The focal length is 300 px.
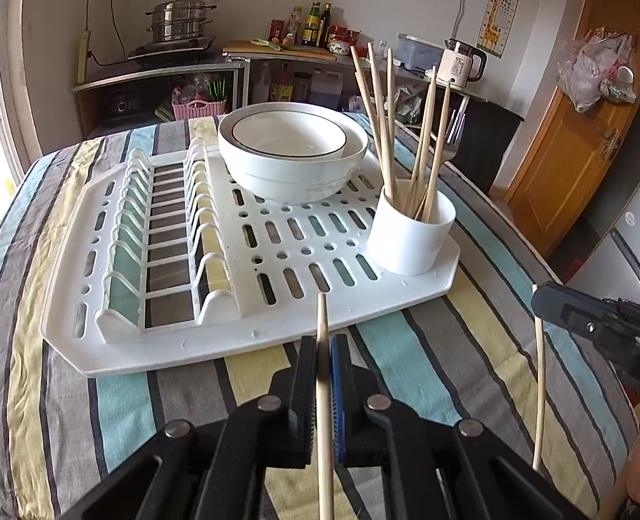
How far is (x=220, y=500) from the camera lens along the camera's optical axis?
0.04 metres

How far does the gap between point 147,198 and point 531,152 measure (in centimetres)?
225.3

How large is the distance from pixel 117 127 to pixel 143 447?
1.40 metres

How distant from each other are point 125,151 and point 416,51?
1.41 m

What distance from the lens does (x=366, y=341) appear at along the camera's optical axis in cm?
22.1

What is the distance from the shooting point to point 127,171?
0.904 ft

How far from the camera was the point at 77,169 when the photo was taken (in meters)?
0.32

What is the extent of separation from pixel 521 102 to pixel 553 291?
2.14 m

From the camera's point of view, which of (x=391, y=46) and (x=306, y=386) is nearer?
(x=306, y=386)

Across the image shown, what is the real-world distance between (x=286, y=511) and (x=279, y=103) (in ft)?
1.29

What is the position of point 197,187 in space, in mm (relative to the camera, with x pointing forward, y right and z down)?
(267, -119, -71)

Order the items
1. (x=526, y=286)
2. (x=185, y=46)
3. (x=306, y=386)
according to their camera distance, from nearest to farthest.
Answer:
(x=306, y=386) < (x=526, y=286) < (x=185, y=46)

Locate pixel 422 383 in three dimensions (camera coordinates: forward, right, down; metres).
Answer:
(0.202, 0.078, 0.093)

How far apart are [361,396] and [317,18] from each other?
159.6cm

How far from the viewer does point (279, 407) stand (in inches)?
2.97

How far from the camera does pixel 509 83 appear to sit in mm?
1480

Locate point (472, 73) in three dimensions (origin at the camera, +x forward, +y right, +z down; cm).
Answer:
(106.0, 71.0, -87.6)

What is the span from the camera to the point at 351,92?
1.44 meters

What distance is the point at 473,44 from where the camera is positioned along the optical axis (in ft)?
4.23

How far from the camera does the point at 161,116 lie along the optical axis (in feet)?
3.27

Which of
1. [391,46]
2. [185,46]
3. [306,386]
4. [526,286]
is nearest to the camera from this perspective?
[306,386]

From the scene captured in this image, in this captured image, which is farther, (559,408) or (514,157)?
(514,157)

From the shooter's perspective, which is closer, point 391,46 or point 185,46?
point 185,46
